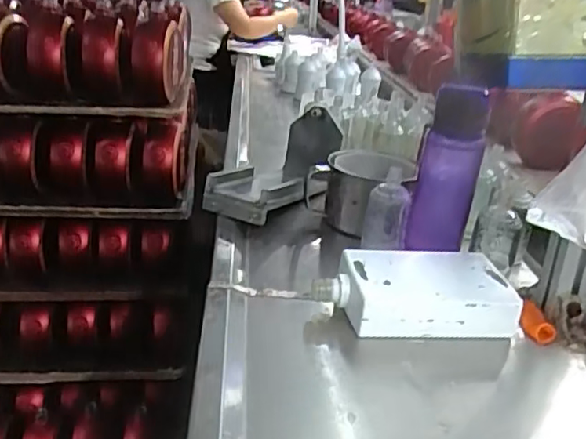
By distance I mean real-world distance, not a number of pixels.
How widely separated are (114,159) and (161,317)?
1.069 feet

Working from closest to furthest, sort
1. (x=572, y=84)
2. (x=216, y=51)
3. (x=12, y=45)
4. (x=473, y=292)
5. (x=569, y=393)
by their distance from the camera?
1. (x=572, y=84)
2. (x=473, y=292)
3. (x=569, y=393)
4. (x=12, y=45)
5. (x=216, y=51)

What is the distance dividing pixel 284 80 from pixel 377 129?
2.398ft

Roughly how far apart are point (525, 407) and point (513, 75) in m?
0.408

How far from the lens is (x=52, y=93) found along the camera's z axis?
95.8 cm

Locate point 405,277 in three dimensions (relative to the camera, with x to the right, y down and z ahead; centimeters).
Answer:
(11.9, 6.2, 66.0)

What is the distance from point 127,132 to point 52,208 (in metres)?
0.178

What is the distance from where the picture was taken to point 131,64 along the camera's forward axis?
3.285ft

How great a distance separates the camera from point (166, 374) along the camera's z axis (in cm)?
118.5

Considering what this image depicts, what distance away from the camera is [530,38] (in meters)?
0.536

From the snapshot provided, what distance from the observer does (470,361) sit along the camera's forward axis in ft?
2.188

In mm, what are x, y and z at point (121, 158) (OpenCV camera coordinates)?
(-285, -101, 1013)

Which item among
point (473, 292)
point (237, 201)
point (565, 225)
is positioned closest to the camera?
point (565, 225)

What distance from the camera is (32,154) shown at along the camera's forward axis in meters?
0.987

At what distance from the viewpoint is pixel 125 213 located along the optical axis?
1047mm

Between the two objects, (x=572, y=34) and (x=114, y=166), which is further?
(x=114, y=166)

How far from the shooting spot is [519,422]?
751 mm

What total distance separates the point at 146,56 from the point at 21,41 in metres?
0.193

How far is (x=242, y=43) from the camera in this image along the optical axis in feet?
8.417

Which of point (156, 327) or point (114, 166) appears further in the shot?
point (156, 327)

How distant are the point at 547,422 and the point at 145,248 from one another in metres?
0.715

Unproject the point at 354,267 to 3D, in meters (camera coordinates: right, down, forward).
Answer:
(0.067, 0.052, 0.675)

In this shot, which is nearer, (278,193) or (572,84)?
(572,84)
